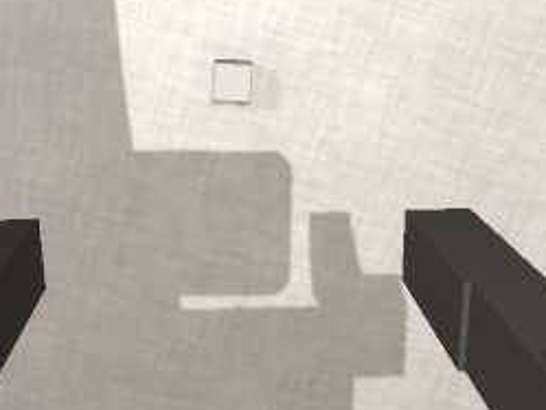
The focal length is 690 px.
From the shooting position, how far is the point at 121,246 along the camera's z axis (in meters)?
0.399

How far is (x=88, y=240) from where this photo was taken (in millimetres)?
396

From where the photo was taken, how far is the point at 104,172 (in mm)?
383

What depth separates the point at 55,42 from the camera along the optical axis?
1.173 ft

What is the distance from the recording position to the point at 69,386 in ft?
1.402

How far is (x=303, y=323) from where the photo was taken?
42.4cm

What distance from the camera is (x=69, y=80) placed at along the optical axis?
365 mm
